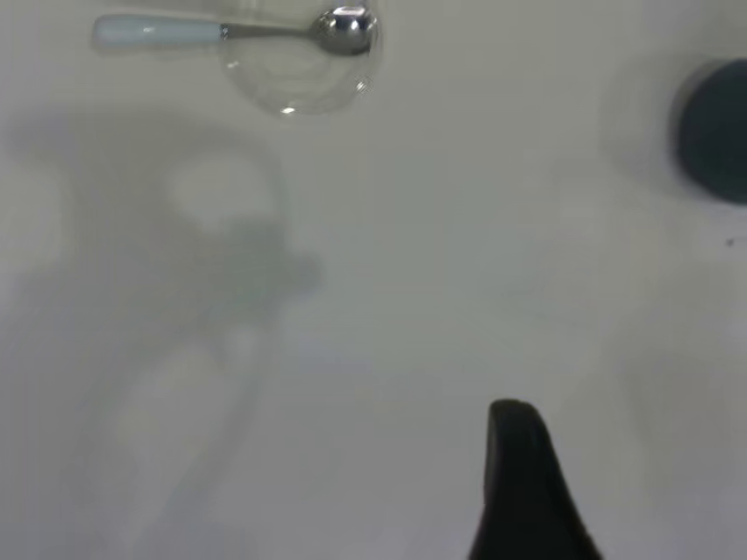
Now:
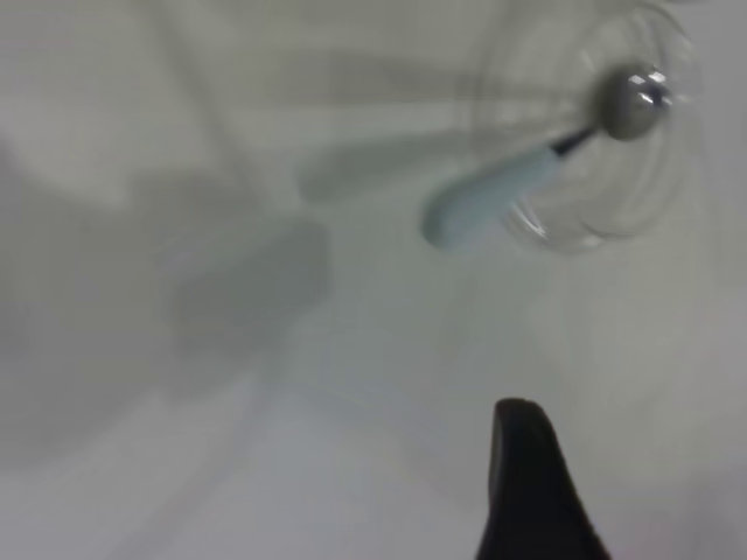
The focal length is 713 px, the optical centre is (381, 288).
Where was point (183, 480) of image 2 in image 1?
[10, 197]
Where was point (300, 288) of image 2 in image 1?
[91, 106]
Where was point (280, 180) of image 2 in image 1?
[81, 42]
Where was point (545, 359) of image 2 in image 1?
[296, 207]
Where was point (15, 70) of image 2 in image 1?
out of view
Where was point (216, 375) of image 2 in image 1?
[34, 142]
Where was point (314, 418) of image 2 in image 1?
[99, 189]
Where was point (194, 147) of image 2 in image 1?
[31, 17]
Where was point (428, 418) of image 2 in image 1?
[190, 218]
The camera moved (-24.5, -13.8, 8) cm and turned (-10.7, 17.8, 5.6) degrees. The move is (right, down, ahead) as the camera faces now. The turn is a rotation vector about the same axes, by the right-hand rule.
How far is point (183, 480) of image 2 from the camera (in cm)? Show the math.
Same point in image 1: (10, 197)
Lens distortion: small
Without the rotation = (10, 197) rotated by (10.7, -17.8, -5.6) degrees = (-386, 74)
Disparity in x = -386 - 183 = -569 px
Pixels from centre = -386 - 381 = -767 px
Depth = (focal length · move right - pixels from centre · move ahead) / disparity = (713 · (-24.5) - (-767) · 8) / (-569) = (-17468.5 - (-6136)) / (-569) = -11332.5 / (-569) = 19.9 cm
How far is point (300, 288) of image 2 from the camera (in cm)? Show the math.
Same point in image 1: (91, 106)
Lens distortion: small
Without the rotation = (91, 106) rotated by (10.7, -17.8, -5.6) degrees = (-285, -54)
Disparity in x = -285 - 300 = -585 px
Pixels from centre = -285 - 381 = -666 px
Depth = (focal length · move right - pixels from centre · move ahead) / disparity = (713 · (-24.5) - (-666) · 8) / (-585) = (-17468.5 - (-5328)) / (-585) = -12140.5 / (-585) = 20.8 cm
